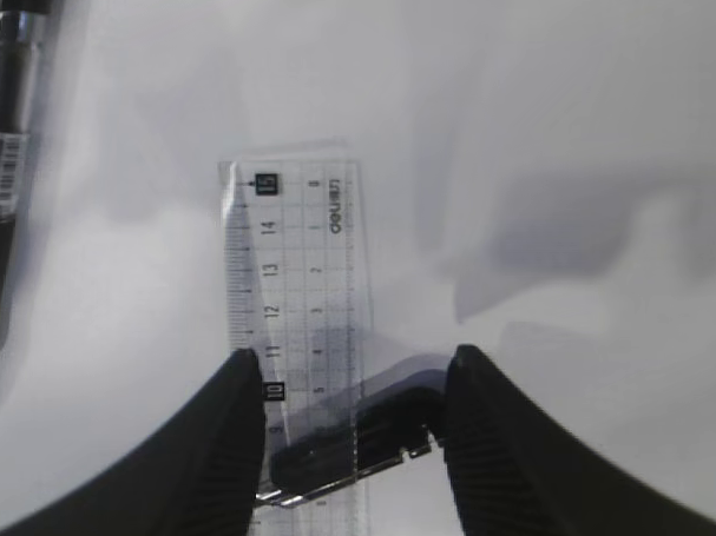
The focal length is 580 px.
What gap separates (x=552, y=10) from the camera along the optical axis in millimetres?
124

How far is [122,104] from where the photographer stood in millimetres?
124

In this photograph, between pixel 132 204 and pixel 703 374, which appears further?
pixel 703 374

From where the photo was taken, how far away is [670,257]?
14.6 centimetres

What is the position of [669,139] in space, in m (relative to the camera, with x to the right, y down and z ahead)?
(0.073, -0.030, 0.136)

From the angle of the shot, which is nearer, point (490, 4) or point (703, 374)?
point (490, 4)

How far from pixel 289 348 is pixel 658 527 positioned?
9.8cm

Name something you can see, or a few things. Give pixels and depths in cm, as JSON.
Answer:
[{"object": "ruler", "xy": [293, 300], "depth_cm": 14.3}]

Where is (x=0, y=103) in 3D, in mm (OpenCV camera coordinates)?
(-71, -33, 114)

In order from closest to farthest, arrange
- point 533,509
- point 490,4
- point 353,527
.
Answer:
point 533,509 → point 490,4 → point 353,527

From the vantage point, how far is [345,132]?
0.13m

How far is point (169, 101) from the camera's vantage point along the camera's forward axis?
124 millimetres

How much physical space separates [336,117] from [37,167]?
0.07 metres

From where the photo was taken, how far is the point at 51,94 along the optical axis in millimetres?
122

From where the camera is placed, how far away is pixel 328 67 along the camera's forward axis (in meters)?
0.12

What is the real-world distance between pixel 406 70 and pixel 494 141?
26 mm

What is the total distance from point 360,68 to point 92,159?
2.45 inches

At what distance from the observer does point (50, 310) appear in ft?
0.46
